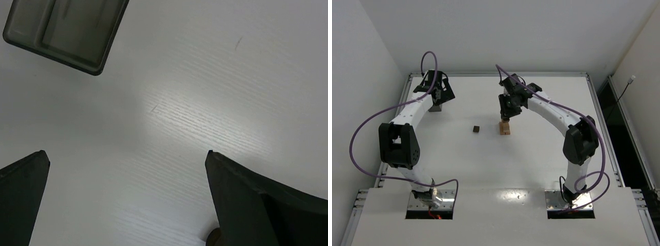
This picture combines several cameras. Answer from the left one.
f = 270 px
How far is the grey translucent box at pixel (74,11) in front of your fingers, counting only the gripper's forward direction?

17.3 centimetres.

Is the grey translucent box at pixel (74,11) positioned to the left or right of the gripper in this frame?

Left.

